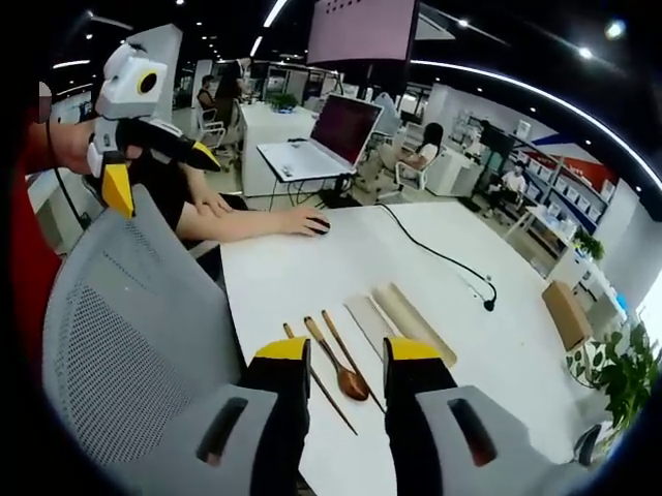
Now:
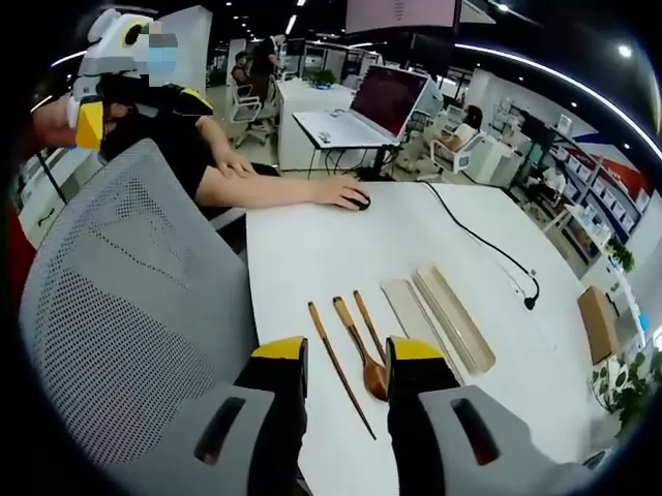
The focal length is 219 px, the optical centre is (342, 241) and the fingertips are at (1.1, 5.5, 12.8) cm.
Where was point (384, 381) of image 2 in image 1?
[357, 385]
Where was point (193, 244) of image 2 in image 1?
[181, 276]
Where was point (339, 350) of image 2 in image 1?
[314, 361]
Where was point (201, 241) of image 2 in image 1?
[187, 273]
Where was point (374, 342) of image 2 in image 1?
[344, 353]
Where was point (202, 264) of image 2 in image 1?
[190, 294]
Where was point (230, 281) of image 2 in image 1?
[212, 307]
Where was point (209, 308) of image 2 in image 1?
[198, 332]
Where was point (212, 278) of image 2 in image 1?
[199, 306]
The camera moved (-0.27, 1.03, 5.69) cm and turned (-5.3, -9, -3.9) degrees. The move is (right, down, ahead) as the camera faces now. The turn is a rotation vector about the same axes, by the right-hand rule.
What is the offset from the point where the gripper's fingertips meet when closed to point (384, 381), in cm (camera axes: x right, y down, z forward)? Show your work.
Match in image 1: (357, 385)
Lens distortion: too large to triangulate
Depth by eye ≈ 25.4 cm
Right of the camera ≈ 5.8 cm
Down from the camera ≈ 19.5 cm
Offset = (right, down, depth) − fingertips = (5.8, 19.5, 25.4) − (1.1, 5.5, 12.8) = (4.7, 14.0, 12.6) cm
Between the fingers? no
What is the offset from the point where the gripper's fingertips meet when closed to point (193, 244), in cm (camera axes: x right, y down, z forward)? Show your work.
Match in image 1: (181, 276)
Lens distortion: too large to triangulate
Depth by eye ≈ 24.1 cm
Right of the camera ≈ -19.5 cm
Down from the camera ≈ 0.4 cm
Offset = (right, down, depth) − fingertips = (-19.5, 0.4, 24.1) − (1.1, 5.5, 12.8) = (-20.6, -5.1, 11.3) cm
Between the fingers? no
